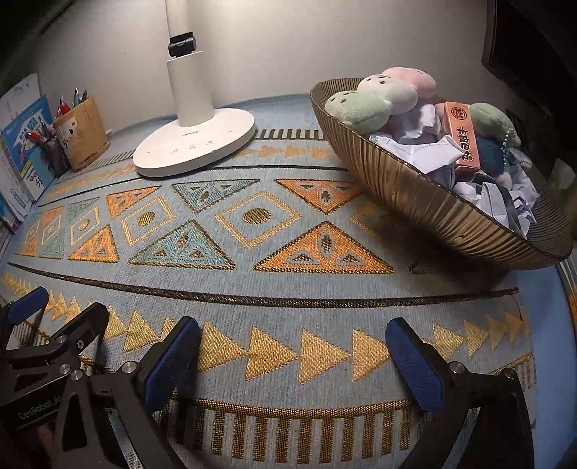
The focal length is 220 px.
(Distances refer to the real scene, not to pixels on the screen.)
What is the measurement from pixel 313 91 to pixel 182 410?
0.230 metres

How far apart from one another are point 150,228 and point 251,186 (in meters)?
0.092

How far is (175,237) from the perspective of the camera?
149mm

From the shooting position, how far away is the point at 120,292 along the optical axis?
4.80 inches

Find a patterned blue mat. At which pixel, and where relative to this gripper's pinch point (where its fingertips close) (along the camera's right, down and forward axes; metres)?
(252, 281), offset (-0.024, -0.021, 0.000)

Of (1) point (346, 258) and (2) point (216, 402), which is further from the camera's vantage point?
(1) point (346, 258)

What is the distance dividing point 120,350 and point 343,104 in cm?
21.5

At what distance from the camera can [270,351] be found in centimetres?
10.7

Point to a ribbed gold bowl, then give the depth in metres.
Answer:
[415,191], 0.084 metres

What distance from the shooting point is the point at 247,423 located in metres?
0.084

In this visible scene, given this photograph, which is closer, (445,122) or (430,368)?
(430,368)

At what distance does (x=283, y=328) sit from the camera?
114 millimetres

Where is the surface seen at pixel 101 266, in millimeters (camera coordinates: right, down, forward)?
(-156, 9, 133)

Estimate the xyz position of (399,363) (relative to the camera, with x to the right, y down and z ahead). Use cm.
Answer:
(5.3, 5.2, 9.0)

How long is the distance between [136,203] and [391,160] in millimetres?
215

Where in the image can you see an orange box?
[463,139]

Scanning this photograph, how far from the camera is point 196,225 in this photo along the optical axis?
15.5 centimetres

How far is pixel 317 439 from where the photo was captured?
7.9cm

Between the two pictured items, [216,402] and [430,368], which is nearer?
[430,368]

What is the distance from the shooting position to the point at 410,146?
4.06 inches
